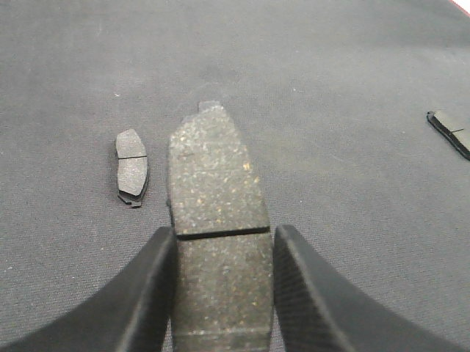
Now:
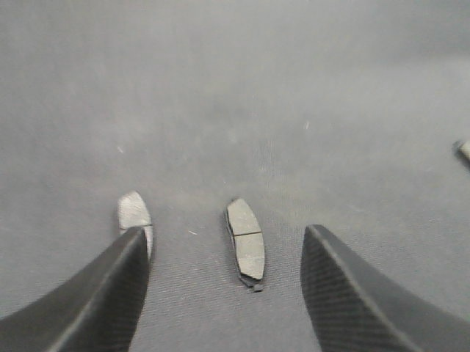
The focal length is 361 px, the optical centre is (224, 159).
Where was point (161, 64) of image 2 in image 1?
[157, 28]
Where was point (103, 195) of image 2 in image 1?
[99, 131]
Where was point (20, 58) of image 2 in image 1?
[19, 11]
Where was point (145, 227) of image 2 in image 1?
[141, 157]
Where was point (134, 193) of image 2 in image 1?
[132, 130]
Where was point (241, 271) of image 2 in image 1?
hidden
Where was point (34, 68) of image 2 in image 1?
[33, 21]
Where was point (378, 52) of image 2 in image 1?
[360, 36]
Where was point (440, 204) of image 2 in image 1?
[415, 160]
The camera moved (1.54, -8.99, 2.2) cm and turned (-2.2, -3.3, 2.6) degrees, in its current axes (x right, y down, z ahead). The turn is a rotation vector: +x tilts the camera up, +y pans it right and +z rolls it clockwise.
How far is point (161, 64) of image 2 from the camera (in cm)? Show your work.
Match in image 1: (157, 28)
Lens distortion: small
With the camera's turn undone = (157, 28) rotated by (2.2, 3.3, -2.6) degrees = (171, 16)
Disparity in y = 16 - 64 = -48 px
Pixels from centre = 16 - 159 = -143 px
Depth = (focal length * move down - pixels from centre * move ahead) / disparity = (361 * (-8.99) - (-143) * 2.2) / (-48) = (-3245.39 - (-314.6)) / (-48) = -2930.79 / (-48) = 61.1 cm
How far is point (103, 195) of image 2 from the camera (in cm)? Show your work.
Match in image 1: (99, 131)
Lens distortion: small
With the camera's turn undone = (99, 131) rotated by (2.2, 3.3, -2.6) degrees = (120, 123)
Disparity in y = 123 - 195 = -72 px
Pixels from centre = 123 - 159 = -36 px
Depth = (focal length * move down - pixels from centre * move ahead) / disparity = (361 * (-8.99) - (-36) * 2.2) / (-72) = (-3245.39 - (-79.2)) / (-72) = -3166.19 / (-72) = 44.0 cm
